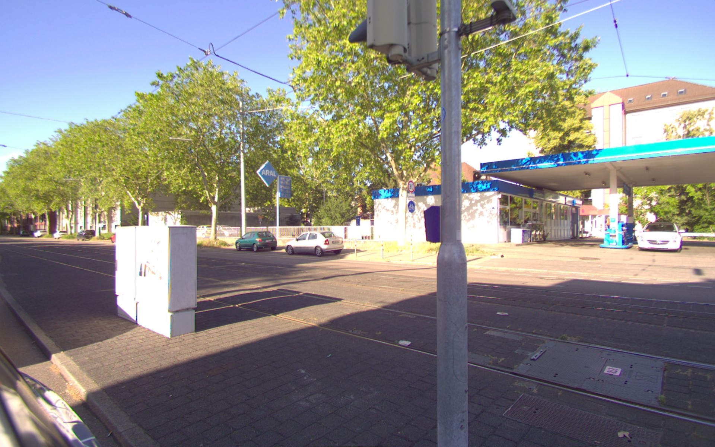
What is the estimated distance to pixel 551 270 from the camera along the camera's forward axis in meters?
13.6

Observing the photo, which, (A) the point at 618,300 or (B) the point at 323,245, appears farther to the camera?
(B) the point at 323,245

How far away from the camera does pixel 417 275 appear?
10774 mm

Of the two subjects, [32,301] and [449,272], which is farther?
[449,272]

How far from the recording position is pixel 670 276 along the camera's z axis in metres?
11.4

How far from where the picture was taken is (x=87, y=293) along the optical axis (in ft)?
26.9

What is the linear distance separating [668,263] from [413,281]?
1129cm

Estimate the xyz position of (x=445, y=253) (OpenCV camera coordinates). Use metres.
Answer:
(4.85, 1.55, 19.24)

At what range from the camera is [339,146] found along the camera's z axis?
19.6m

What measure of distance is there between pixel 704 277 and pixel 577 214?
109 feet

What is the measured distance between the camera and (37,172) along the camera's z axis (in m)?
62.1

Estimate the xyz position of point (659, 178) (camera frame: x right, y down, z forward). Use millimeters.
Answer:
(21587, -2986, 26076)

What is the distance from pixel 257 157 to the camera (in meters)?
31.6

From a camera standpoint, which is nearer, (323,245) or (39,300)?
(39,300)

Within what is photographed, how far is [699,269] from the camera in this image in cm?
1215

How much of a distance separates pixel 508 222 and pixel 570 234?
56.7 feet

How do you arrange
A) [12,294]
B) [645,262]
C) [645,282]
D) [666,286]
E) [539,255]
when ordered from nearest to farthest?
[12,294] < [666,286] < [645,282] < [645,262] < [539,255]

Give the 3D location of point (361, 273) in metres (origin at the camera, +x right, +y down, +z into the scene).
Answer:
(0.29, 1.51, 11.24)

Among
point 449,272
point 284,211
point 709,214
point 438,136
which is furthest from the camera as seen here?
point 284,211

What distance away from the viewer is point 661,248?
18.5 metres

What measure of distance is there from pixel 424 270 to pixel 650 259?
396 inches

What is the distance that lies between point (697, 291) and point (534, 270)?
18.7ft

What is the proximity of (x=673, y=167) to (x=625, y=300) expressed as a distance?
20.4 metres
